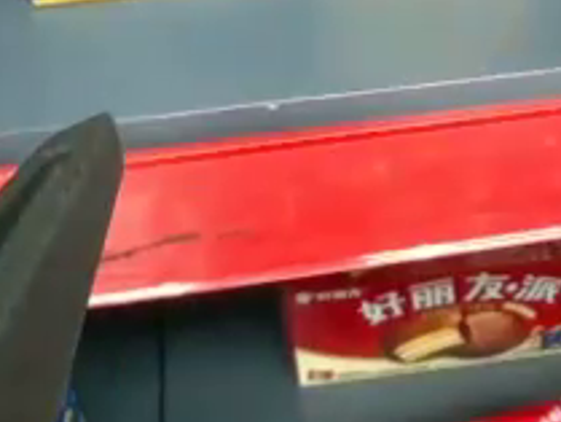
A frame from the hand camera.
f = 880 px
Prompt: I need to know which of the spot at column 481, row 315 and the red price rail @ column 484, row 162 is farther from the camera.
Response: the spot at column 481, row 315

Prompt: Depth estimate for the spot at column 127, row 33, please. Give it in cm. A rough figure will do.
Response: 26 cm

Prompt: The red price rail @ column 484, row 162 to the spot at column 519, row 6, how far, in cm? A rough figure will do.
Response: 5 cm

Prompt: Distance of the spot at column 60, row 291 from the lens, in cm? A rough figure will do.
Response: 10 cm

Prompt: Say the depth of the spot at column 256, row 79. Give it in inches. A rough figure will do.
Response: 9 in

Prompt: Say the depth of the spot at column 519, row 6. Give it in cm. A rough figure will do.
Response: 25 cm

